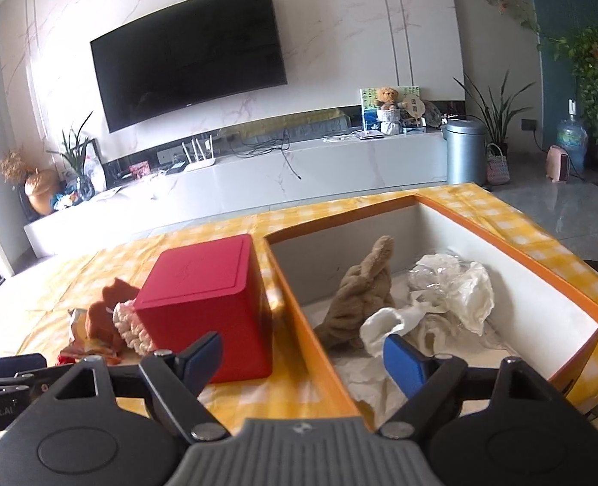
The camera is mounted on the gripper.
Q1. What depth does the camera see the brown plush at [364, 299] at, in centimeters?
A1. Maybe 26.1 cm.

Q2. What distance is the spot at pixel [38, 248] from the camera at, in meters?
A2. The spot at pixel [38, 248] sits about 1.851 m away.

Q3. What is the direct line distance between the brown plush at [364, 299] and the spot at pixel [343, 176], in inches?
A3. Close to 61.8 in.

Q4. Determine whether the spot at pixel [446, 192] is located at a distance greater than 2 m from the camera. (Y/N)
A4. N

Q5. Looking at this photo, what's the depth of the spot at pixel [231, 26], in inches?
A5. It's about 57.6 in away.

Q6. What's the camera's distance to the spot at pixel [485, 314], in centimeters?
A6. Approximately 26.2 cm.

